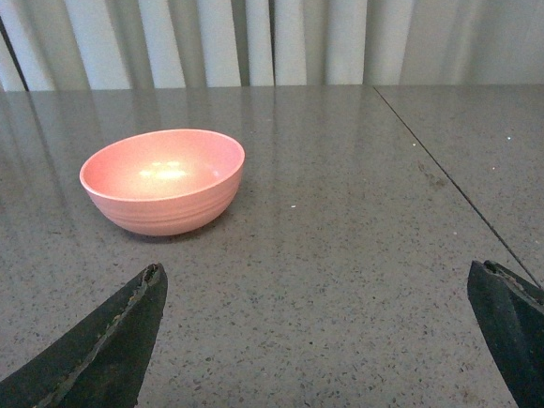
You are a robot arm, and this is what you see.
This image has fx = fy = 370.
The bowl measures 0.119 m across.
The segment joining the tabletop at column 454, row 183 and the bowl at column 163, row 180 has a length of 0.304 m.
